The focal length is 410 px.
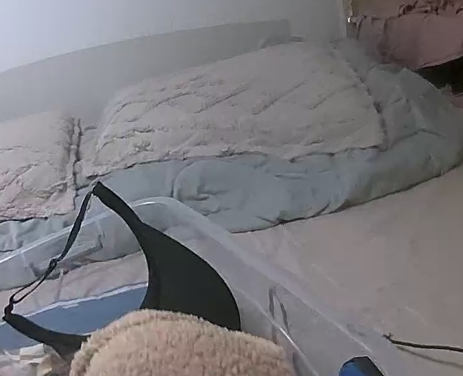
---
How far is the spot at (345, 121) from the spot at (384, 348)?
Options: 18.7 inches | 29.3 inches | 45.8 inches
29.3 inches
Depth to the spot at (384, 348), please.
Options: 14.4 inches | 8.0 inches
8.0 inches
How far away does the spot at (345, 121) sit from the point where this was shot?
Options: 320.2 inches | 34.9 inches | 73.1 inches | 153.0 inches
34.9 inches
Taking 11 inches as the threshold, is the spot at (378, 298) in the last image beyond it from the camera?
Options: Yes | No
Yes
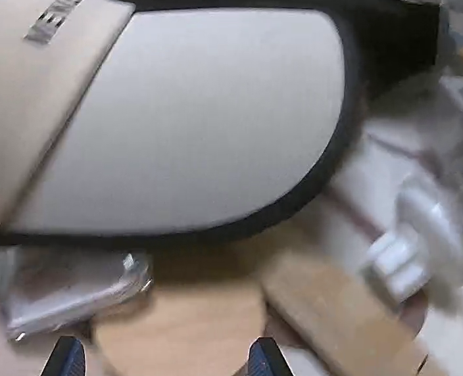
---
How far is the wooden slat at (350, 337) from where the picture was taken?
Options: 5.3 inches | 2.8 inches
5.3 inches
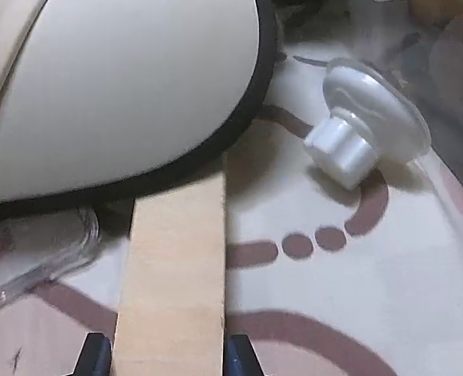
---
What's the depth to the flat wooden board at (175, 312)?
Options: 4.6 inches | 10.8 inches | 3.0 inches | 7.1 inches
4.6 inches
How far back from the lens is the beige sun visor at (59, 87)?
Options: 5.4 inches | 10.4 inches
5.4 inches
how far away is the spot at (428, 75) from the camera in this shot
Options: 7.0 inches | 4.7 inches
7.0 inches
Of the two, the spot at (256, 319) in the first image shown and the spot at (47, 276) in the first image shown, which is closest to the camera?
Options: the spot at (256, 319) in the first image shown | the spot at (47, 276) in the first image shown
the spot at (256, 319) in the first image shown
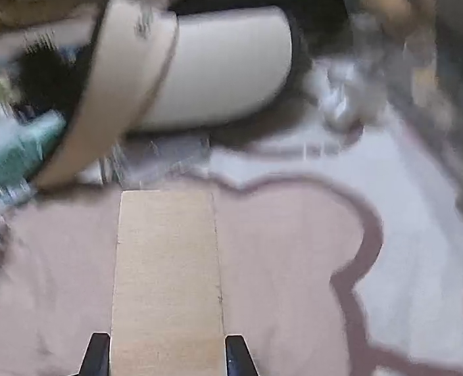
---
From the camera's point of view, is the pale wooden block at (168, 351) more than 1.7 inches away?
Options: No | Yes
Yes
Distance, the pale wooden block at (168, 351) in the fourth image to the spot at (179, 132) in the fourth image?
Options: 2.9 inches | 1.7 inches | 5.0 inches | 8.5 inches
8.5 inches
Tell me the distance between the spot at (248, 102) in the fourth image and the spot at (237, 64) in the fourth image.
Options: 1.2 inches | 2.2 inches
1.2 inches
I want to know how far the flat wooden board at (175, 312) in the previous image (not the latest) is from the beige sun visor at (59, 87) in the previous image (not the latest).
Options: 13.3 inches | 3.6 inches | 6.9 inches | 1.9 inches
3.6 inches
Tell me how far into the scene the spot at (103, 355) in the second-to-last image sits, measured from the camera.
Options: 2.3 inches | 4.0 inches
4.0 inches
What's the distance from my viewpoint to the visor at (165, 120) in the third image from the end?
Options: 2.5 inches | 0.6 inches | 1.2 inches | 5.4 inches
5.4 inches
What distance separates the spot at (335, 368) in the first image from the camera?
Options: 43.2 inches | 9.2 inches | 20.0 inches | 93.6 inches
9.2 inches
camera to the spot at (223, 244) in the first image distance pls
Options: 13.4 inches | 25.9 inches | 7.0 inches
13.4 inches
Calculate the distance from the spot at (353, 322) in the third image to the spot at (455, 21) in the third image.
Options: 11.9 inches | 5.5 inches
5.5 inches
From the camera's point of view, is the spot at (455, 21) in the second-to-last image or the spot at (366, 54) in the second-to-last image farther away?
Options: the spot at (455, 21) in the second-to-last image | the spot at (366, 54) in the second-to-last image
the spot at (366, 54) in the second-to-last image
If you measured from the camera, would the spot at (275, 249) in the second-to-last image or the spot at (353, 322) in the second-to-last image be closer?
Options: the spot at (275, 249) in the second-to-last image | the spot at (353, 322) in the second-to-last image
the spot at (353, 322) in the second-to-last image
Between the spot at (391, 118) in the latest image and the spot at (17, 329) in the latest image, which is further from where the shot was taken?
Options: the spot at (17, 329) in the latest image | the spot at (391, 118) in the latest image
the spot at (391, 118) in the latest image
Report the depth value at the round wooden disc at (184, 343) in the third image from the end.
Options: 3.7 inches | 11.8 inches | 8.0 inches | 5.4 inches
5.4 inches
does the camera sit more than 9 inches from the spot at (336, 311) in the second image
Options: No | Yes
No
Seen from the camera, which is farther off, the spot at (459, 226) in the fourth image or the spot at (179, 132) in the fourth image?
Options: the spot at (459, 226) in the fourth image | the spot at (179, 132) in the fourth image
the spot at (179, 132) in the fourth image
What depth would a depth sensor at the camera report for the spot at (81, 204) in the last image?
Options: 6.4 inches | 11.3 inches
11.3 inches
